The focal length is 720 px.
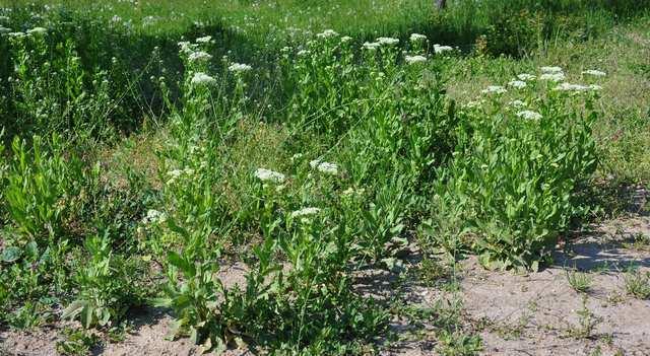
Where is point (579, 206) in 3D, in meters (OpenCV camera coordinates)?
(1.90, 0.21, 5.38)

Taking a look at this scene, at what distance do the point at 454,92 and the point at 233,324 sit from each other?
5.02 metres

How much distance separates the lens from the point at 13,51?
6.10 m

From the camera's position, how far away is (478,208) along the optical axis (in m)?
4.99

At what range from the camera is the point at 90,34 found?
24.5 feet

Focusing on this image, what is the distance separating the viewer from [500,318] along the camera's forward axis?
427cm

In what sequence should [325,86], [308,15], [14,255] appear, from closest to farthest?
[14,255] → [325,86] → [308,15]

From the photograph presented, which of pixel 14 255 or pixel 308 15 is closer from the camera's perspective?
pixel 14 255

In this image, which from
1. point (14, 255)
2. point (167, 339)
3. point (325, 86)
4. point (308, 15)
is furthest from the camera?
point (308, 15)

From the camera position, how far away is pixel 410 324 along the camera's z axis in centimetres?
422

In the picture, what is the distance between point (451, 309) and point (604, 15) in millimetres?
8715

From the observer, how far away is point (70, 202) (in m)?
5.09

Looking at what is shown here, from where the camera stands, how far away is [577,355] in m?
3.97

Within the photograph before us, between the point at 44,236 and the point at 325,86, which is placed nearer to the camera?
the point at 44,236

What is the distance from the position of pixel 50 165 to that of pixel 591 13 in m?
9.13

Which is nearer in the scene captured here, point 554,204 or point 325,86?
point 554,204

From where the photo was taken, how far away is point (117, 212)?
5285 millimetres

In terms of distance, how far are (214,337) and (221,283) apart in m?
0.38

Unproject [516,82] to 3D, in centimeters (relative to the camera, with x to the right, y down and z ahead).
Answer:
(137, -68, 515)

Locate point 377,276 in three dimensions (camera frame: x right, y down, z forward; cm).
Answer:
(34, 64, 471)

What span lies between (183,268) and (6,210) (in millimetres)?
2161

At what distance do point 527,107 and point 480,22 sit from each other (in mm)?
6410

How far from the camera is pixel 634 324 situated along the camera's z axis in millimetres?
4215
